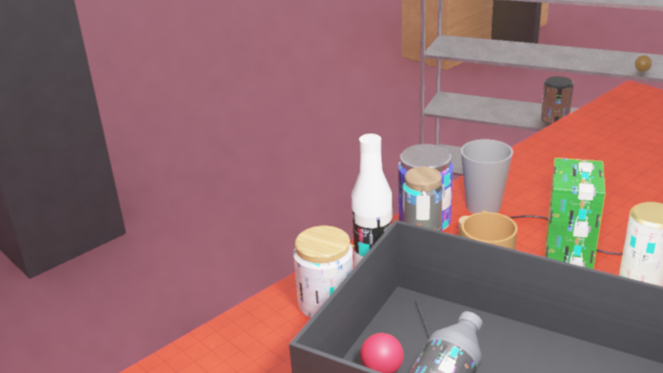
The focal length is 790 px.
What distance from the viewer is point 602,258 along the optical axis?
1264 millimetres

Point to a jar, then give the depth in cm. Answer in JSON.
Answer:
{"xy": [320, 265], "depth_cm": 111.0}

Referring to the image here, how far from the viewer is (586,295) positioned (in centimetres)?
106.2

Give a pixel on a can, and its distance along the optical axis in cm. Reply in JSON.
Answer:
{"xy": [650, 243], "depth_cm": 113.8}

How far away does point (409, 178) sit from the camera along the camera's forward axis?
1224mm

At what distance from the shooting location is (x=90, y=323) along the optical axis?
91.56 inches

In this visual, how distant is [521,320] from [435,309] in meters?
0.122

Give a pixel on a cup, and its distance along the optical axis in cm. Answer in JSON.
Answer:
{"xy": [485, 175], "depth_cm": 133.4}

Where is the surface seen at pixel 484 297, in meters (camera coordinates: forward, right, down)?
(1.148, 0.219, 0.159)

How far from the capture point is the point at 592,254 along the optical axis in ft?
3.850

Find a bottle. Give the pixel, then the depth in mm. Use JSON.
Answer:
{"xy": [370, 198], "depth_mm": 1173}

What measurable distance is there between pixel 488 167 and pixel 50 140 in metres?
1.569

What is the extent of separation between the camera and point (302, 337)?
961mm

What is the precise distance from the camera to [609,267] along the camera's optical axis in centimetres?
124.3

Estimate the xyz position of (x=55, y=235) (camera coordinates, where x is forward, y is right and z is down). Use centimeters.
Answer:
(254.2, -89.5, 15.9)

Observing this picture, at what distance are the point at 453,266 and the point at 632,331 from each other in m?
0.250

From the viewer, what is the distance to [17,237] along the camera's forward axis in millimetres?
2449

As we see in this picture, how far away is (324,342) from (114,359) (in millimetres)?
1341
